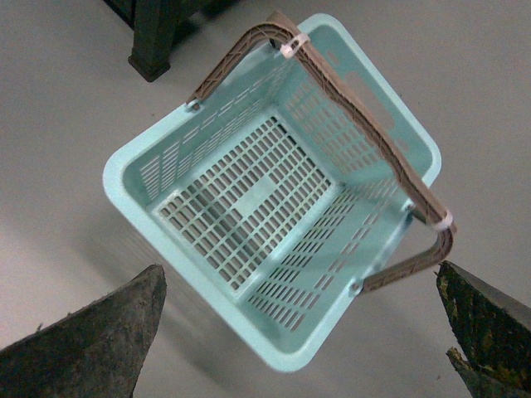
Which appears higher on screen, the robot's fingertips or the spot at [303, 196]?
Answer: The spot at [303, 196].
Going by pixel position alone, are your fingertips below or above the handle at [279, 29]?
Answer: Below.
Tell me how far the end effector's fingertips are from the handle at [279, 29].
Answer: Roughly 23.2 cm.
